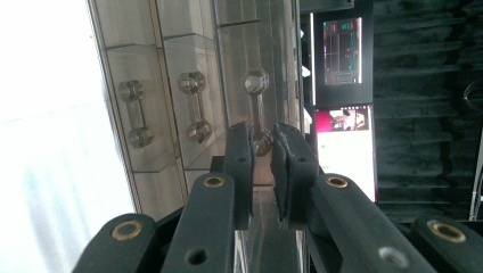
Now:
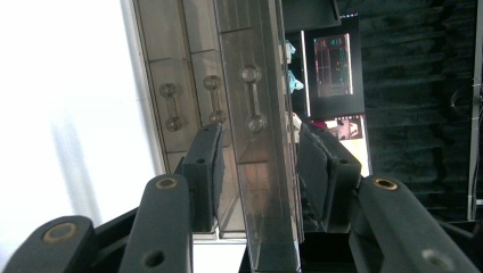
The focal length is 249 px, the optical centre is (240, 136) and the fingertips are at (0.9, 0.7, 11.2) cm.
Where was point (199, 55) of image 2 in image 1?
[175, 41]
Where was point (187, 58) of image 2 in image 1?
[157, 45]
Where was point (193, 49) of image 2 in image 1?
[165, 32]
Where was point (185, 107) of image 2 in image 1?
[154, 114]
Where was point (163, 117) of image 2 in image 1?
[126, 127]
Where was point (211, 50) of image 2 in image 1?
[191, 35]
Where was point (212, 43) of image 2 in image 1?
[194, 25]
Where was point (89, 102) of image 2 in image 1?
out of view
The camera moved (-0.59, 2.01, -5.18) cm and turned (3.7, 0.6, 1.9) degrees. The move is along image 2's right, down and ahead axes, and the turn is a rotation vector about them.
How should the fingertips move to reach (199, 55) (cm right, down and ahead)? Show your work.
Same point in image 1: (175, 41)
Lens distortion: small
With the camera's turn undone = (175, 41) rotated by (-3.7, -0.6, -1.9) degrees = (171, 61)
Shift in x = 171 - 199 = -28 px
Pixels from centre = 171 - 240 = -69 px
Depth = (focal length * move right - pixels from centre * move ahead) / shift = (249 * (-0.59) - (-69) * (-5.18)) / (-28) = (-146.91 - 357.42) / (-28) = -504.33 / (-28) = 18.0 cm
Right of the camera = (x - centre x) * depth / focal length = (199 - 240) * 18.0 / 249 = -3.0 cm
Down from the camera = (y - centre y) * depth / focal length = (55 - 136) * 18.0 / 249 = -5.9 cm
From the fingertips = (right, down, depth) - fingertips = (-3.0, -5.9, 18.0) - (0.9, 0.7, 11.2) = (-3.9, -6.6, 6.8) cm
Would closing now pinch that exact spot? no
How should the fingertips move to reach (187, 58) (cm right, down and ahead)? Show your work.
Same point in image 1: (157, 45)
Lens distortion: small
With the camera's turn undone = (157, 45) rotated by (-3.7, -0.6, -1.9) degrees = (153, 65)
Shift in x = 153 - 187 = -34 px
Pixels from centre = 153 - 240 = -87 px
Depth = (focal length * move right - pixels from centre * move ahead) / shift = (249 * (-0.59) - (-87) * (-5.18)) / (-34) = (-146.91 - 450.66) / (-34) = -597.57 / (-34) = 17.6 cm
Right of the camera = (x - centre x) * depth / focal length = (187 - 240) * 17.6 / 249 = -3.7 cm
Down from the camera = (y - centre y) * depth / focal length = (58 - 136) * 17.6 / 249 = -5.5 cm
From the fingertips = (right, down, depth) - fingertips = (-3.7, -5.5, 17.6) - (0.9, 0.7, 11.2) = (-4.6, -6.2, 6.4) cm
Would closing now pinch that exact spot? no
